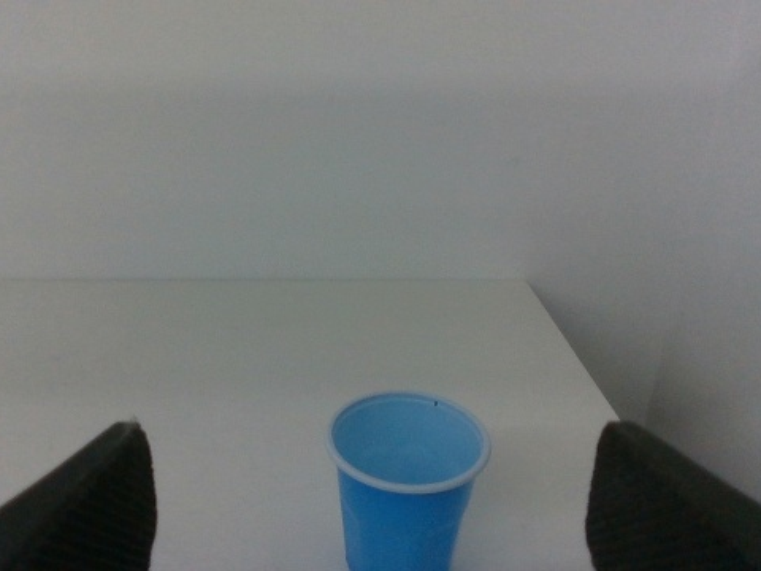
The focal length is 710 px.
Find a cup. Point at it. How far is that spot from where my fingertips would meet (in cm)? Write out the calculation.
Where the fingertips would meet: at (369, 482), depth: about 11.9 cm
Cup: at (408, 443), depth: about 34.1 cm
Ahead = object depth - fingertip depth = 34.1 - 11.9 = 22.2 cm
Right of the fingertips: about 3.2 cm
Down from the fingertips: about 4.1 cm
Total distance = sqrt(ahead^2 + right^2 + down^2) = sqrt(22.2^2 + 3.2^2 + 4.1^2) = 22.8 cm
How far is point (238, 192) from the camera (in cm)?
61.7
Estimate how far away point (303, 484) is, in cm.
40.0
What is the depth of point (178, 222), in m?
0.626
